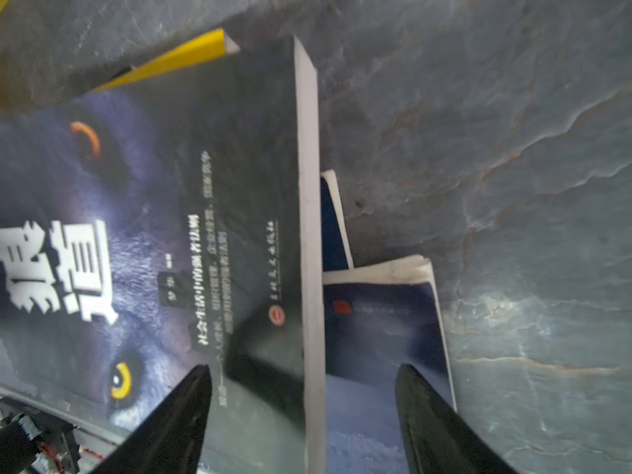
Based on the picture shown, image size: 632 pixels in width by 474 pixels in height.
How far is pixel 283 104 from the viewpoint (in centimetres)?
7.9

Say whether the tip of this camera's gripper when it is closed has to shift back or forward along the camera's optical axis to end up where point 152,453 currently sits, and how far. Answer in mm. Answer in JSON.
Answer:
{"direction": "back", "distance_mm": 37}

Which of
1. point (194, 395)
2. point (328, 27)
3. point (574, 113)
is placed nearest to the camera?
point (194, 395)

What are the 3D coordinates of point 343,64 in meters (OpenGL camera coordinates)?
(0.013, 0.077, -0.125)

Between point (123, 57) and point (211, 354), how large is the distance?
0.195 meters

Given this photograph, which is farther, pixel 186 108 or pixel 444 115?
pixel 444 115

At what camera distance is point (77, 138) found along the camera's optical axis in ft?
0.362

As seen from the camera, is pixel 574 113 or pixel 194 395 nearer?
pixel 194 395

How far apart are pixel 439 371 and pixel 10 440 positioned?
0.547 meters

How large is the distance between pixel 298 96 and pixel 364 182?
64mm

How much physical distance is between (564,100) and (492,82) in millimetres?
25

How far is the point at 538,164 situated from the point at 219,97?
124 millimetres

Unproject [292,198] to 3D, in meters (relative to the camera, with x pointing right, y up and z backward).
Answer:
(-0.007, 0.011, -0.082)

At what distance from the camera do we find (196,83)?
0.288 feet

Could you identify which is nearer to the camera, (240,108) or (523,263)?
(240,108)

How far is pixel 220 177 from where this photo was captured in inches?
3.54

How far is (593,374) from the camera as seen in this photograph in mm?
120

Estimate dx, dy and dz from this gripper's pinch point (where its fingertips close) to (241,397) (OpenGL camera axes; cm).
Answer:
(-2.2, -0.8, -0.3)

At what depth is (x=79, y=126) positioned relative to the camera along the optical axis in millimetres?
109

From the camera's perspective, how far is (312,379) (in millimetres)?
92

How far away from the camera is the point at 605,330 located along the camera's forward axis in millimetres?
115

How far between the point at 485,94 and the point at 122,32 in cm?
22.0

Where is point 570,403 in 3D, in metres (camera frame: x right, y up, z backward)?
(0.112, -0.069, -0.126)

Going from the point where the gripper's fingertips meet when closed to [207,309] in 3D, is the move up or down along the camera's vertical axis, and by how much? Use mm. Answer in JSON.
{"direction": "up", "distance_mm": 22}

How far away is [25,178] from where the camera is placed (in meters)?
0.126

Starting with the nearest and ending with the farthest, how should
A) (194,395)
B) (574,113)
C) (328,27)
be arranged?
(194,395) → (574,113) → (328,27)

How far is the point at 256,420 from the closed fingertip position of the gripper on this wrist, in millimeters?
22
